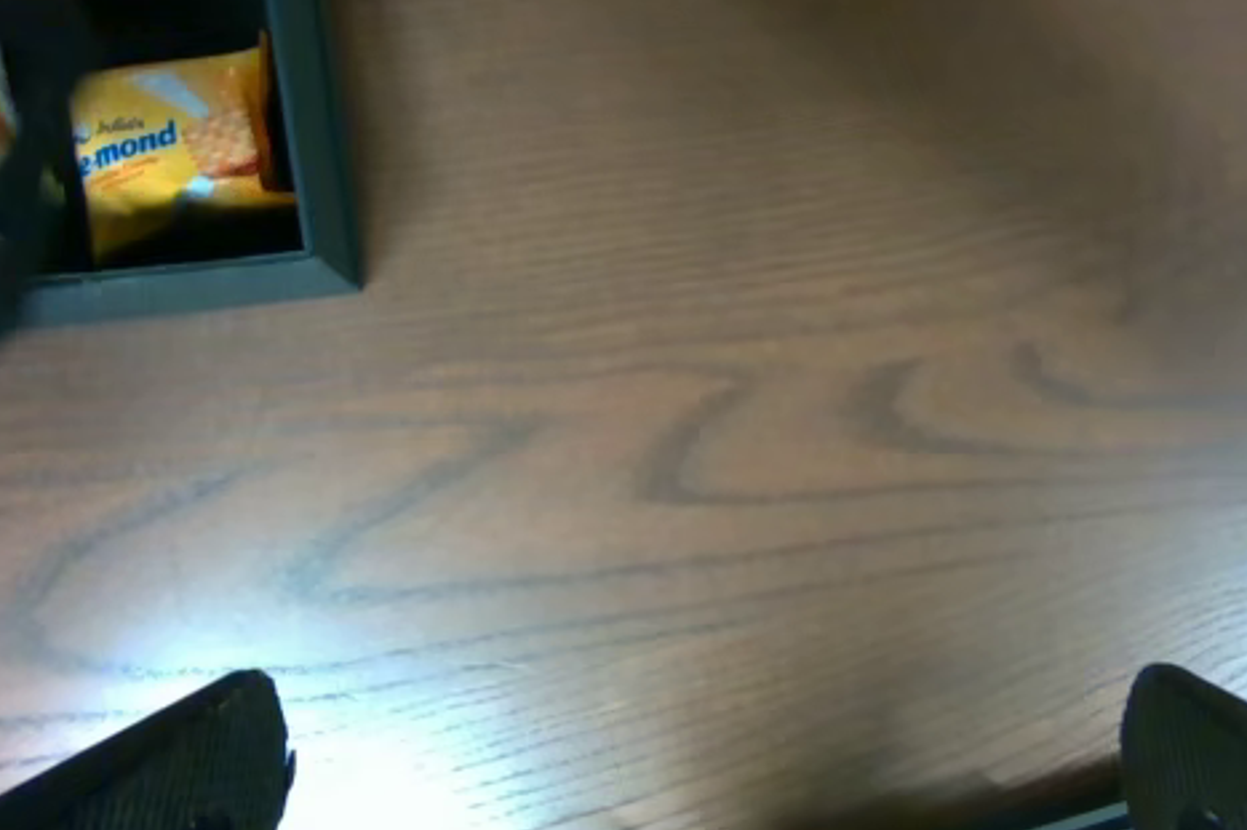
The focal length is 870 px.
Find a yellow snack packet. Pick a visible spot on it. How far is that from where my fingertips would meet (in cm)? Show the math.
Where the fingertips would meet: pixel (689, 736), depth ≈ 9.5 cm
Yellow snack packet: pixel (161, 116), depth ≈ 28.0 cm
Ahead = object depth − fingertip depth = 28.0 − 9.5 = 18.5 cm
Right of the fingertips ≈ -17.3 cm
Down from the fingertips ≈ -13.3 cm
Straight-line distance = √(ahead² + right² + down²) = √(18.5² + (-17.3)² + (-13.3)²) = 28.6 cm
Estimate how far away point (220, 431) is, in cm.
31.4
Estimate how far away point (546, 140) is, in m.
0.337
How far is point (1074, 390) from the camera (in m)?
0.389
